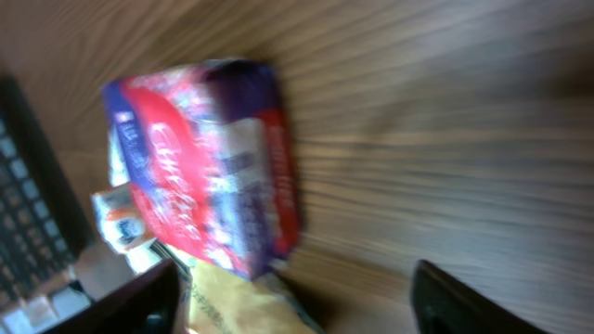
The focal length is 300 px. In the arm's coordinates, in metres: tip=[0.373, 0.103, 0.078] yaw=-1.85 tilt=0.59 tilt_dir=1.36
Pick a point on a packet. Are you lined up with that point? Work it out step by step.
Packet: at (195, 115)
Where the gripper would land: (388, 169)
Gap right in the image ≈ -0.081 m
Gap up in the image ≈ 0.030 m
Image right, in the arm's axes = (cos(yaw), sin(yaw)) = (cos(-1.85), sin(-1.85)) = (-0.276, -0.961)
Image up, in the arm's axes = (-sin(yaw), cos(yaw)) = (0.961, -0.276)
Move = gap right × image right + gap up × image up = -0.081 × (-0.276, -0.961) + 0.030 × (0.961, -0.276) = (0.051, 0.070) m
Goal = tip + move = (0.373, 0.103) + (0.051, 0.070) = (0.424, 0.173) m
Distance to move = √(0.051² + 0.070²) = 0.087 m
Lined up (within 0.02 m)? 0.087 ≥ 0.02, so no
